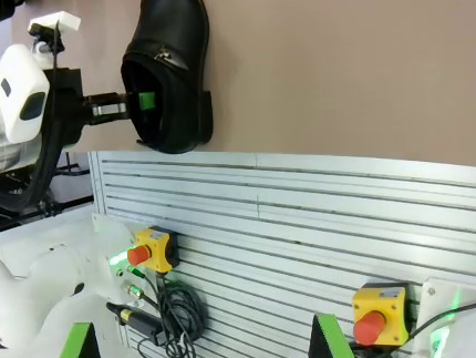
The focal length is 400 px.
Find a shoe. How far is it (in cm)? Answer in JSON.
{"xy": [165, 55], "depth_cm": 46.1}
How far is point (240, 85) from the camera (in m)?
0.48
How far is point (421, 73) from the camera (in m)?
0.33
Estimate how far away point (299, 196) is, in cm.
62.5
